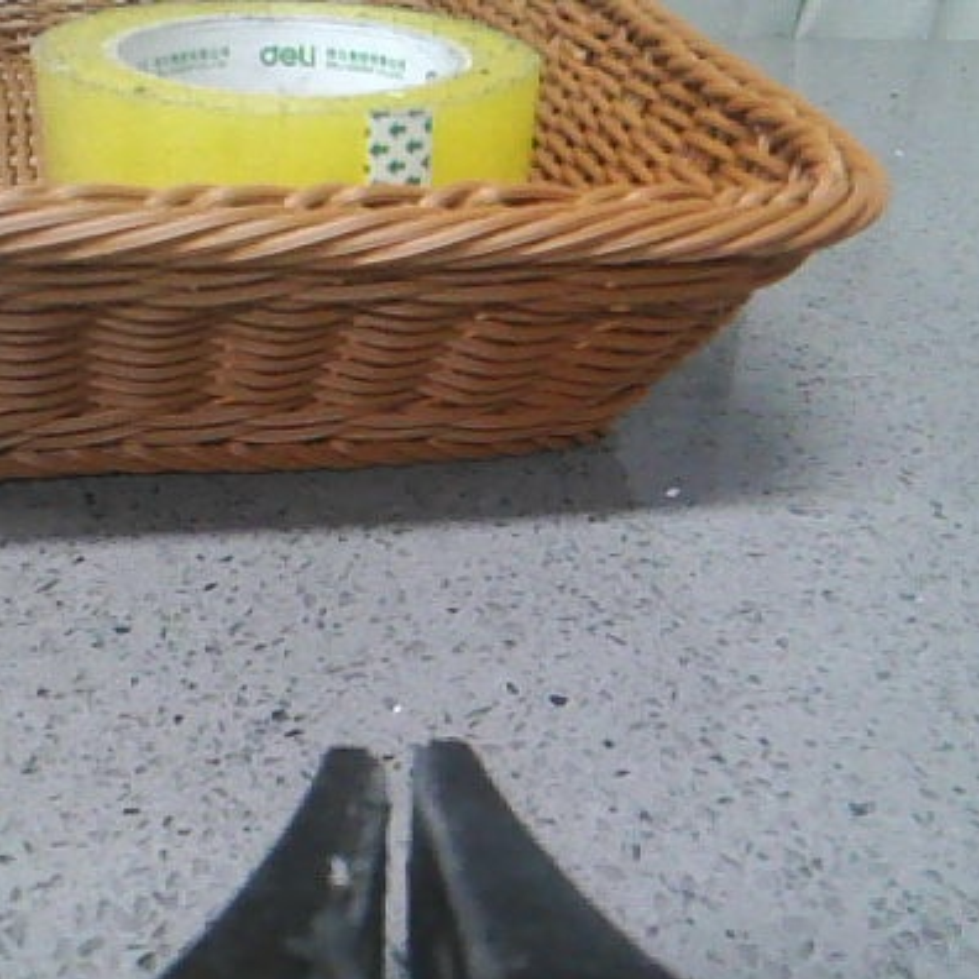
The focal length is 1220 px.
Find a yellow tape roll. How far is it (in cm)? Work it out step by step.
Pixel: (288, 100)
Opposite edges: (38, 95), (537, 95)
Apparent size = 537 - 38 = 499 px
Physical size: about 10.3 cm
Distance from the camera = focal length * physical size / apparent size = 1220 * 10.3 / 499 = 25.2 cm
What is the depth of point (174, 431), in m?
0.226
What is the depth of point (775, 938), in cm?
16.1
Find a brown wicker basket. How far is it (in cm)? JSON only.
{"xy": [221, 297], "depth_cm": 19.1}
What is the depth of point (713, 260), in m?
0.203
